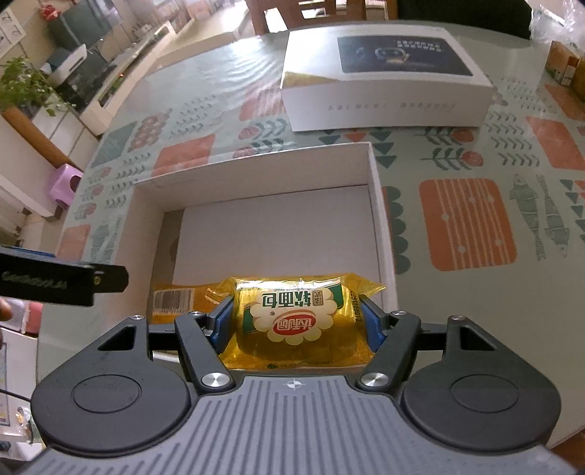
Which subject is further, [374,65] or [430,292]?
[374,65]

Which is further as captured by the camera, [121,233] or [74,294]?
[121,233]

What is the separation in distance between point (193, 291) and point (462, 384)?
0.210 m

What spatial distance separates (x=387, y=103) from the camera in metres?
0.269

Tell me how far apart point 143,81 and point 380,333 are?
777 millimetres

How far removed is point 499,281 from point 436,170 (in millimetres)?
137

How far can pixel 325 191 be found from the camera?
0.881 feet

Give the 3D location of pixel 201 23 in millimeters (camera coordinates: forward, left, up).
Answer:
(1823, 881, 1949)

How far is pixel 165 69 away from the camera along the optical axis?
1.803 ft

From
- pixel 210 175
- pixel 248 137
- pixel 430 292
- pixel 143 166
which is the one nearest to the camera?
pixel 430 292

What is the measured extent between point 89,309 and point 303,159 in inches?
13.43

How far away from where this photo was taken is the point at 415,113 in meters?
0.275

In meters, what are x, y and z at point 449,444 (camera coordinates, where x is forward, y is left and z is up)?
(0.033, -0.029, -0.039)

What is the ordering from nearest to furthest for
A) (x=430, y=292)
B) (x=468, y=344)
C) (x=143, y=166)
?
(x=468, y=344) → (x=430, y=292) → (x=143, y=166)

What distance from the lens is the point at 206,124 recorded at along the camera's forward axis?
380mm

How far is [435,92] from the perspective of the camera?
244 mm

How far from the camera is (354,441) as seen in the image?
0.038 meters

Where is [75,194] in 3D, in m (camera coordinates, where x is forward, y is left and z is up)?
(0.405, 0.442, 0.081)

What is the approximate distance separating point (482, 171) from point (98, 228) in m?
0.535

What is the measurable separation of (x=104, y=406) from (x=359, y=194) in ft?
0.839

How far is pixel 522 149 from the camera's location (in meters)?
0.251

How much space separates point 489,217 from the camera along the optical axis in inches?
9.05

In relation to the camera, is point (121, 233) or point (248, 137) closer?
point (121, 233)
